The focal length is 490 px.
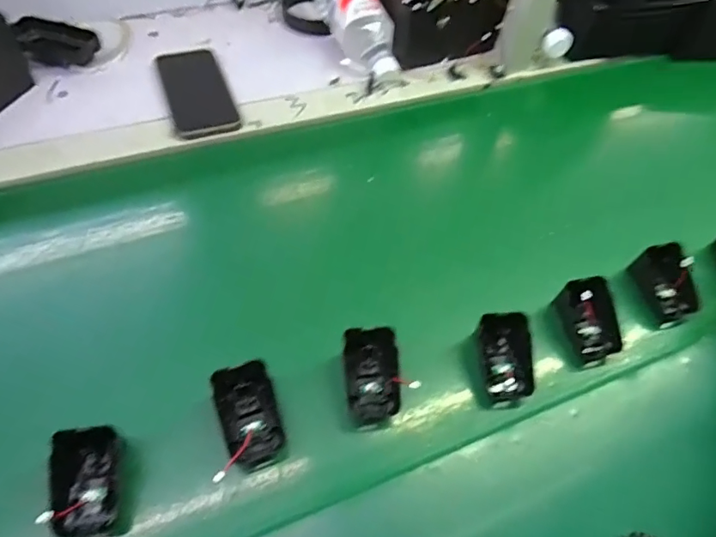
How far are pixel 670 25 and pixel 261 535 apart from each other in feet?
2.60

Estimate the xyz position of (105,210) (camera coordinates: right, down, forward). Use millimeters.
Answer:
(-286, -66, 556)

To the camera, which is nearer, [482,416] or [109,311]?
[482,416]

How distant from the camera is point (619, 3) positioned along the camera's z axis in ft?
2.04

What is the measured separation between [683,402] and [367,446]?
0.28 meters

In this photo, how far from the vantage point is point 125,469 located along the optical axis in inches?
13.52

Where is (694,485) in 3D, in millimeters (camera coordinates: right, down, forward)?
(266, 171, 388)

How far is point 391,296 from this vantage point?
859 millimetres

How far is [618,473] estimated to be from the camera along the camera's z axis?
1.267ft

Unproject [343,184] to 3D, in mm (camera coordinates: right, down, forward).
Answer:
(-22, -129, 757)

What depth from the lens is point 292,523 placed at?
34.7cm

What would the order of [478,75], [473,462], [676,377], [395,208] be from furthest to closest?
[395,208] > [478,75] > [676,377] > [473,462]

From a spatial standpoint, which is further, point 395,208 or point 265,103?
point 395,208

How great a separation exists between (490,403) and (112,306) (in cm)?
53.1

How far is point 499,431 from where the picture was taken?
398mm

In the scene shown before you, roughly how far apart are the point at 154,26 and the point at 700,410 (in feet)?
2.51

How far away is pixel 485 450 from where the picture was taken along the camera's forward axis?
1.266 feet

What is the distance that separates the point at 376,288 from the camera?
2.726 ft

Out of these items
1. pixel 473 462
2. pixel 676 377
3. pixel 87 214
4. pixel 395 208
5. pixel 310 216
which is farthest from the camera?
pixel 395 208

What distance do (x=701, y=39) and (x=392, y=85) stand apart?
469 millimetres

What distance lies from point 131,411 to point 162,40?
1.838 feet

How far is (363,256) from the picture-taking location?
2.643ft

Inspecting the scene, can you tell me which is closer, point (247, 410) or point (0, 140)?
point (247, 410)
